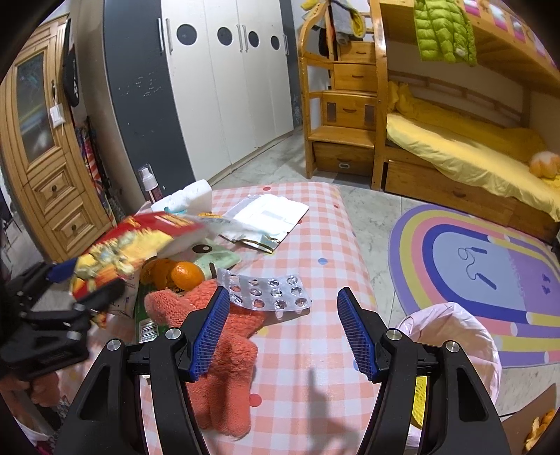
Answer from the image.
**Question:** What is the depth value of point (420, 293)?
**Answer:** about 64.6 cm

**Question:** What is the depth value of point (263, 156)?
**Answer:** about 181.1 cm

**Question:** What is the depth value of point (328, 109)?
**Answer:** about 131.6 cm

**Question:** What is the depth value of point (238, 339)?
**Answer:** about 15.5 cm

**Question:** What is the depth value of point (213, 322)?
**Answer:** about 9.1 cm

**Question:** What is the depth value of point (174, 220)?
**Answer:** about 21.9 cm

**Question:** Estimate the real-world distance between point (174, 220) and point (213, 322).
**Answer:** about 16.7 cm

